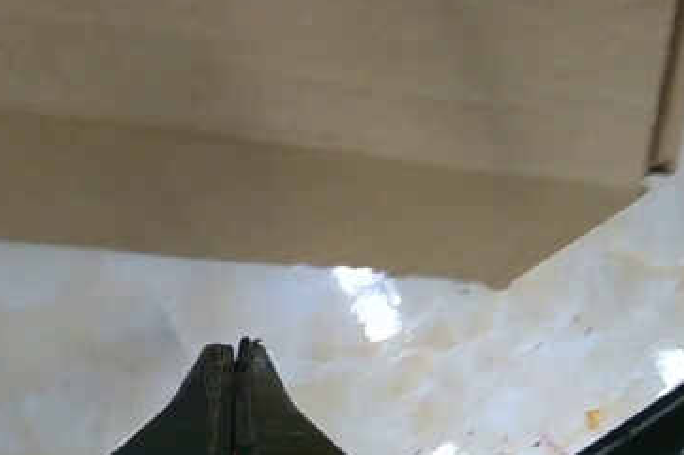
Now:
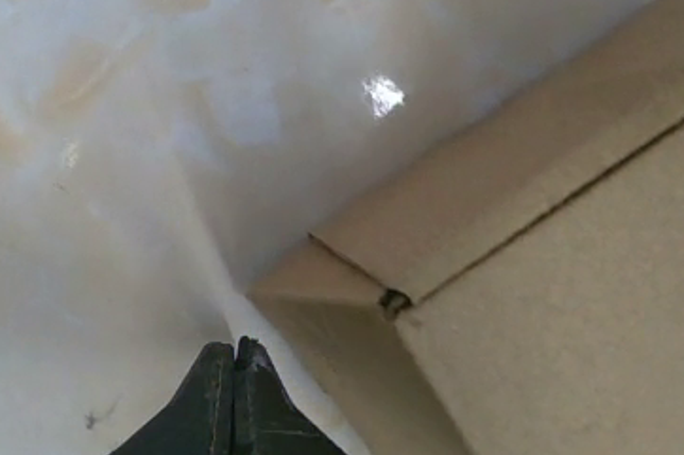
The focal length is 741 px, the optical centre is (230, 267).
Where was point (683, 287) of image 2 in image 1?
out of view
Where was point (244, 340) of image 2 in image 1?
on the gripper
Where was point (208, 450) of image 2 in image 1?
on the gripper
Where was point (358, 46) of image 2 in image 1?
out of view
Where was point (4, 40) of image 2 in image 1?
out of view
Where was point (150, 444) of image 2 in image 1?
on the gripper
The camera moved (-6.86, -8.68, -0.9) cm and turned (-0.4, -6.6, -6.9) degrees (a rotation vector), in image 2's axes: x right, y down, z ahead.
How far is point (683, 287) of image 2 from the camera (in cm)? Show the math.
Match in image 1: out of view, so can't triangulate
Depth by eye ≈ 11.0 cm
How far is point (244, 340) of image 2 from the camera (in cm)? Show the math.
Match in image 1: it moves with the camera, so can't triangulate
Depth by eye ≈ 14.8 cm
